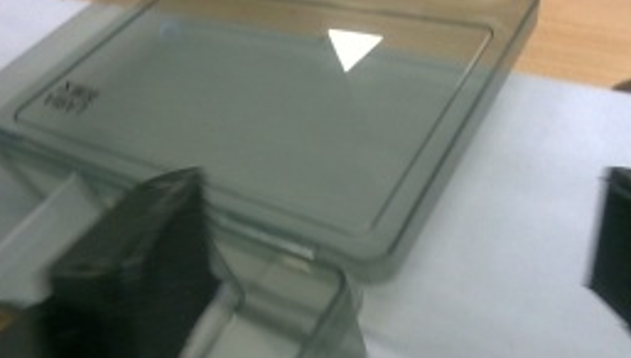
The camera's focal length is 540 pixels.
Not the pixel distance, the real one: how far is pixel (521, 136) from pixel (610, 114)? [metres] 0.03 m
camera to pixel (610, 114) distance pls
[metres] 0.19 m
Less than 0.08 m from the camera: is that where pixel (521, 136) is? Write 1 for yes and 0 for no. 0
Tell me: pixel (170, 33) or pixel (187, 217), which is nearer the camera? pixel (187, 217)
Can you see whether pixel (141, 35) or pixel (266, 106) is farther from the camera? pixel (141, 35)
